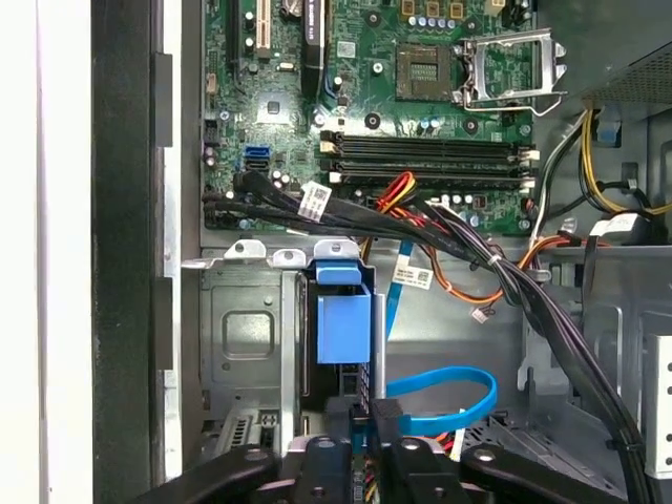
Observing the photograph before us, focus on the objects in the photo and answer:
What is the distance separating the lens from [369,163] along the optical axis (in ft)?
0.966

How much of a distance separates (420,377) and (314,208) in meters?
0.102

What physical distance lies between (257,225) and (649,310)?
0.236 metres

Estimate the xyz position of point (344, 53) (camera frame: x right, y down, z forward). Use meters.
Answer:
(0.008, -0.147, 0.299)

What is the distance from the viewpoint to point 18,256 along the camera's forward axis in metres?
0.293

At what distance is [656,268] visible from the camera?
0.209 m

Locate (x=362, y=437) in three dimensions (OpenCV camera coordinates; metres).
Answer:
(0.011, 0.067, 0.153)

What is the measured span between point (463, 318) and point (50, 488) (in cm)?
33.0

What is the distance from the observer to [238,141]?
0.289 metres

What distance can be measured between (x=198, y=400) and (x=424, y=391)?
0.170 meters

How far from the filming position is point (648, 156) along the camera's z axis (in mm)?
338

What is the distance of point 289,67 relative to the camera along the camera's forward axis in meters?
0.290

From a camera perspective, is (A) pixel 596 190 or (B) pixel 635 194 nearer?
(A) pixel 596 190

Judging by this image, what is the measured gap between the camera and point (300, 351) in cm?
16.2

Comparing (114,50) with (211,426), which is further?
(211,426)

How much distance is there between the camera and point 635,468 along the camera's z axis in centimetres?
19.5

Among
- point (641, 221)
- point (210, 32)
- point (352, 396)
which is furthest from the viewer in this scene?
point (210, 32)

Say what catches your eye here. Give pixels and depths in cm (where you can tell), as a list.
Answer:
- motherboard (421,105): 30.6 cm
- blue flat wire (490,397)
- disk (344,326): 16.0 cm
